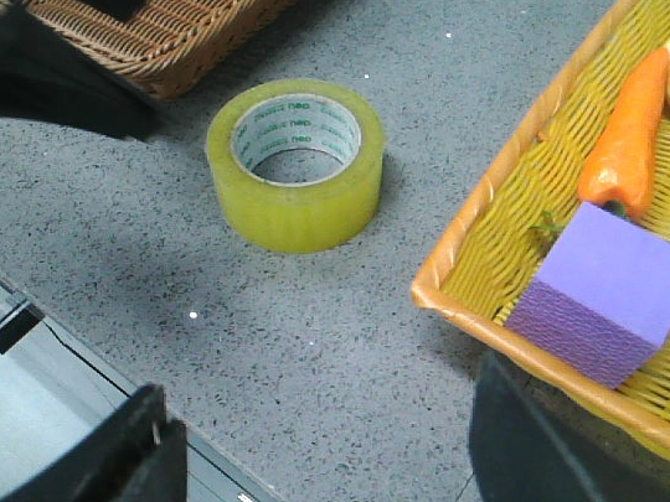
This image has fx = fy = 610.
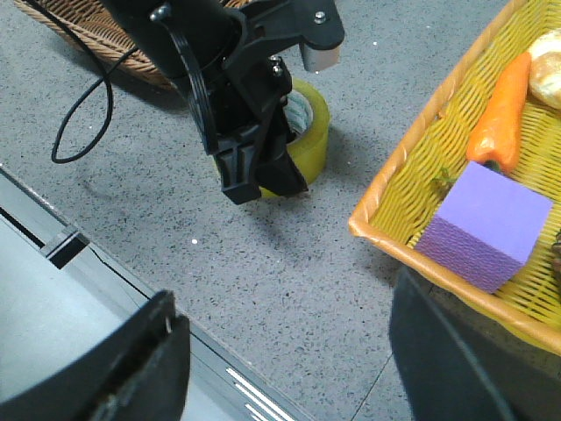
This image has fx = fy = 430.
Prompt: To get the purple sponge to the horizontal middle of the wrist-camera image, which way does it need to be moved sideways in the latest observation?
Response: left

